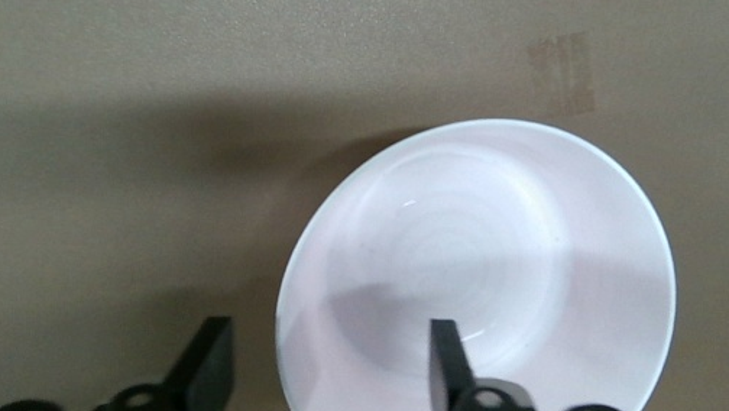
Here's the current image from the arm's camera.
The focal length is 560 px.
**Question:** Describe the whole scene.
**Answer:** An empty white bowl sits on a plain brownish surface, with soft shadows falling across both. Two dark gripper fingers reach in from the bottom edge, one of them in front of the bowl. A faint rectangular mark shows on the surface near the top right.

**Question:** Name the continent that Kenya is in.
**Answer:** Kenya is in Africa.

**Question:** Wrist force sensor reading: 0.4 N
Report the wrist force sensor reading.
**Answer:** The wrist force sensor reads 0.4 N.

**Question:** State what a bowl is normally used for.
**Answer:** Holding or serving food

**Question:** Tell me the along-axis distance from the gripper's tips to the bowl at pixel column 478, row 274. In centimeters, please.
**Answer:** Approx. 4.1 centimeters.

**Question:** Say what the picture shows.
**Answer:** The picture shows a round white bowl on a brownish surface, with the dark fingers of a gripper at the bottom edge.

